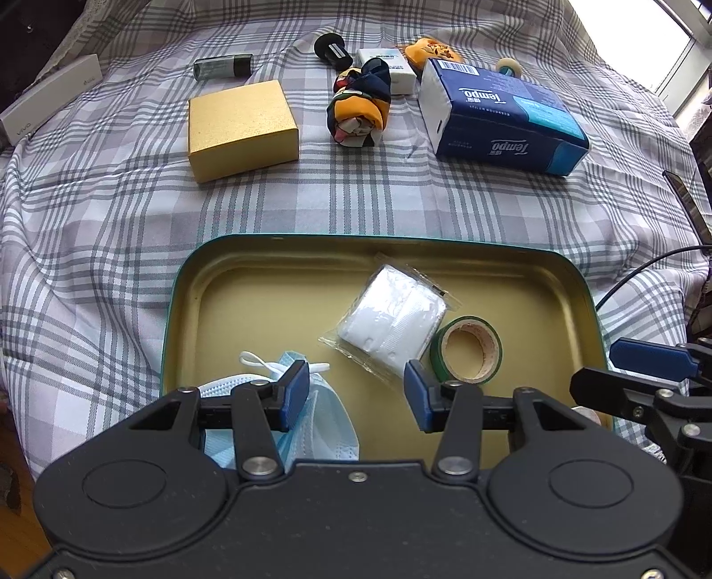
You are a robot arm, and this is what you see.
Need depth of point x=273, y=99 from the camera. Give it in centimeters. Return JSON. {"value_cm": 24.1}
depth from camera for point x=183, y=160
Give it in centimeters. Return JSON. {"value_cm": 24.9}
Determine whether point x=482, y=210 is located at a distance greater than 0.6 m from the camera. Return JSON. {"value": false}
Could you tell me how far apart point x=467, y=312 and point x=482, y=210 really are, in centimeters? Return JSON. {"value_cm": 9.2}
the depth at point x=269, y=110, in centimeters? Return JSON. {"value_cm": 23.4}
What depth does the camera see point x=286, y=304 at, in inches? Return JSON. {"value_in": 8.5}
